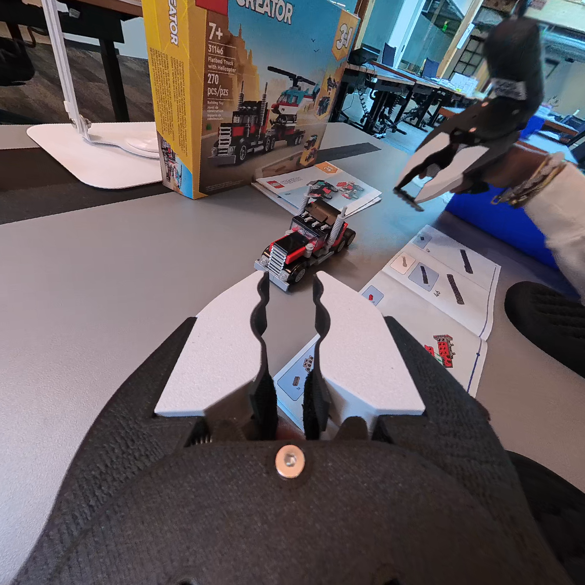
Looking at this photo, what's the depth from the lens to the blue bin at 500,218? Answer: 16.3 inches
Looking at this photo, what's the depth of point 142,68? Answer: 121.0 inches
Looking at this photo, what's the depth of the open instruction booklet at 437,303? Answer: 10.7 inches
